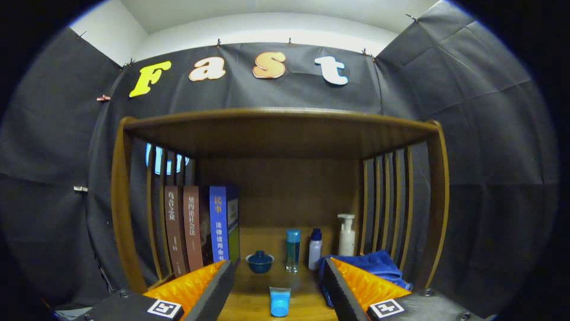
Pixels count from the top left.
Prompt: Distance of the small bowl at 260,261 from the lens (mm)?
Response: Estimated at 421 mm.

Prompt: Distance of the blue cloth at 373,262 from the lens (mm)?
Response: Estimated at 336 mm.

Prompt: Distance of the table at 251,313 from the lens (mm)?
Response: Estimated at 240 mm.

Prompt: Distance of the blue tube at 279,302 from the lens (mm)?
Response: Estimated at 264 mm.

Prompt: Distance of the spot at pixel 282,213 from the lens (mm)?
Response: Estimated at 550 mm.

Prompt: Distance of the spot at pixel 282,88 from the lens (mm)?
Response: Estimated at 1008 mm.

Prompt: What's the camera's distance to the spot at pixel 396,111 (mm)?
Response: Close to 983 mm.

